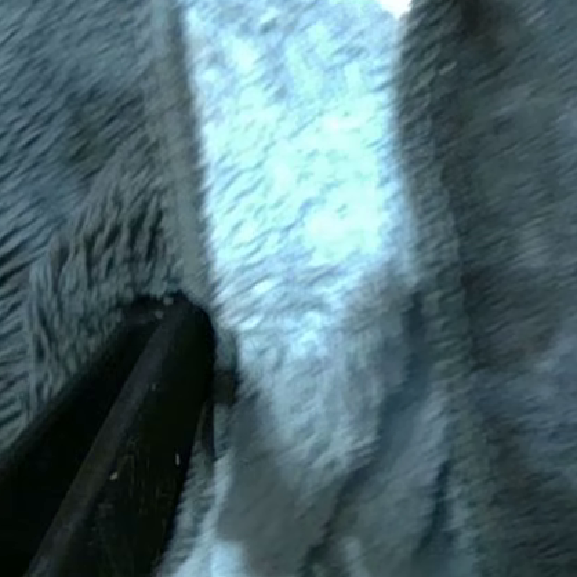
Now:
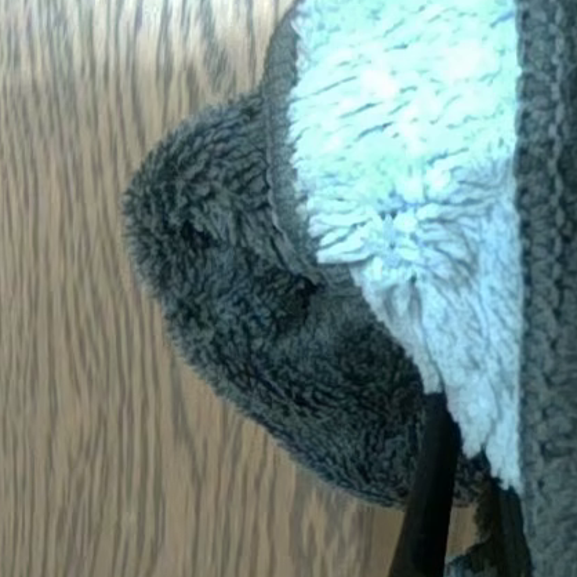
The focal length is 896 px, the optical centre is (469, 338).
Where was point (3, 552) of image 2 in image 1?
out of view
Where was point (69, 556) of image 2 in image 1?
out of view
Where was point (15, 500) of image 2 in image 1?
out of view
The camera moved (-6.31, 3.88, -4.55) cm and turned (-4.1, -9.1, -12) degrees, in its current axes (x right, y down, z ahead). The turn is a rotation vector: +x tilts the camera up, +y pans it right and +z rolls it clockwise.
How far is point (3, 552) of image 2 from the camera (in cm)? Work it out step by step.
In image 1: out of view, so can't triangulate
Depth ≈ 26.1 cm
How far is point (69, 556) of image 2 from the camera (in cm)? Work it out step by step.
In image 1: out of view, so can't triangulate
Depth ≈ 25.8 cm
